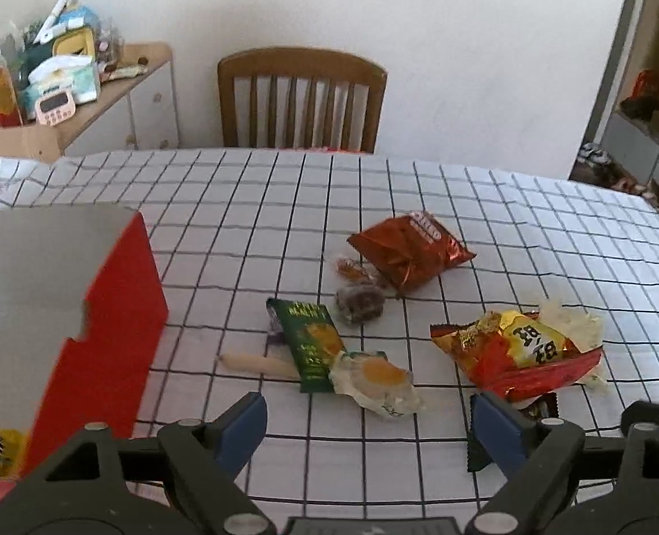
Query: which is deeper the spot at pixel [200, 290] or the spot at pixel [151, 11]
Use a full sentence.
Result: Of the spot at pixel [200, 290] and the spot at pixel [151, 11], the one sitting further away is the spot at pixel [151, 11].
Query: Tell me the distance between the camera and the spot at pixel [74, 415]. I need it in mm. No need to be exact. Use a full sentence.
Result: The camera's distance to the spot at pixel [74, 415] comes out to 195mm.
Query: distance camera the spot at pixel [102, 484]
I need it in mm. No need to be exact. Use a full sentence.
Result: The spot at pixel [102, 484] has a depth from the camera of 65mm.
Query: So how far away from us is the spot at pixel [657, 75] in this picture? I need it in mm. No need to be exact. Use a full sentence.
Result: Relative to the camera, the spot at pixel [657, 75] sits at a depth of 2106mm.
